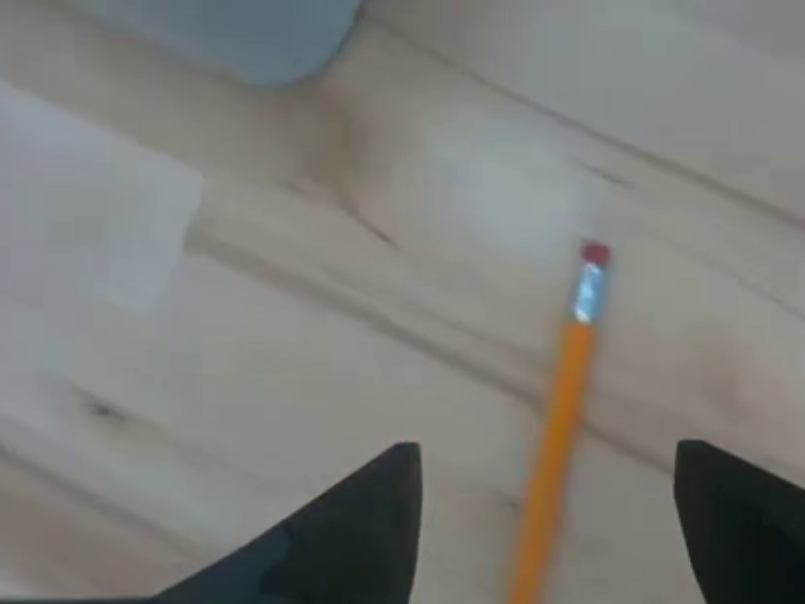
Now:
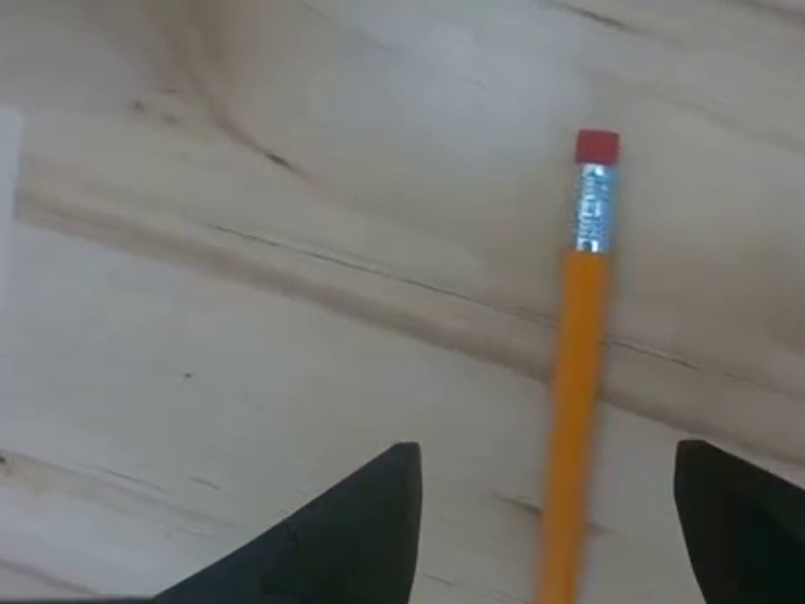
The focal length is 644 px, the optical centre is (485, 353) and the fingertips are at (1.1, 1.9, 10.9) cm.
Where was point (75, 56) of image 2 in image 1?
[254, 147]
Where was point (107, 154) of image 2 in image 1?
[261, 214]
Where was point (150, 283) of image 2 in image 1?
[271, 305]
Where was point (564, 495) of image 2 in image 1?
[542, 497]
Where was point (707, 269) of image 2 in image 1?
[662, 347]
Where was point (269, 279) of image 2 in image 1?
[357, 314]
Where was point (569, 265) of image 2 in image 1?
[567, 328]
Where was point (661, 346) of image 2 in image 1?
[626, 397]
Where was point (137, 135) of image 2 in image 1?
[286, 204]
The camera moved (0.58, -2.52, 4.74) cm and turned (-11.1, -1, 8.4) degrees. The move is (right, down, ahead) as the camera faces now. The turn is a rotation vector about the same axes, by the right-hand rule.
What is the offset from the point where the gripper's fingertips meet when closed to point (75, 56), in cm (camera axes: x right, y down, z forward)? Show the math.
In image 1: (254, 147)
Lens distortion: small
Without the rotation = (254, 147) rotated by (11.1, 1, -8.4) degrees = (209, 40)
Disparity in x = 209 − 75 = 134 px
Pixels from centre = 209 − 485 = -276 px
Depth = (focal length × move right − pixels from centre × move ahead) / disparity = (644 × 0.58 − (-276) × 4.74) / 134 = (373.52 − (-1308.24)) / 134 = 1681.76 / 134 = 12.6 cm
Right of the camera ≈ -8.2 cm
Down from the camera ≈ -5.9 cm
From the fingertips = (right, down, depth) − fingertips = (-8.2, -5.9, 12.6) − (1.1, 1.9, 10.9) = (-9.3, -7.8, 1.7) cm
Between the fingers? no
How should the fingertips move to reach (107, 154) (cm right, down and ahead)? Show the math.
In image 1: (261, 214)
Lens distortion: small
Without the rotation = (261, 214) rotated by (11.1, 1, -8.4) degrees = (233, 114)
Disparity in x = 233 − 107 = 126 px
Pixels from centre = 233 − 485 = -252 px
Depth = (focal length × move right − pixels from centre × move ahead) / disparity = (644 × 0.58 − (-252) × 4.74) / 126 = (373.52 − (-1194.48)) / 126 = 1568 / 126 = 12.4 cm
Right of the camera = (x − centre x) × depth / focal length = (107 − 485) × 12.4 / 644 = -7.3 cm
Down from the camera = (y − centre y) × depth / focal length = (154 − 353) × 12.4 / 644 = -3.8 cm
From the fingertips = (right, down, depth) − fingertips = (-7.3, -3.8, 12.4) − (1.1, 1.9, 10.9) = (-8.4, -5.7, 1.5) cm
Between the fingers? no
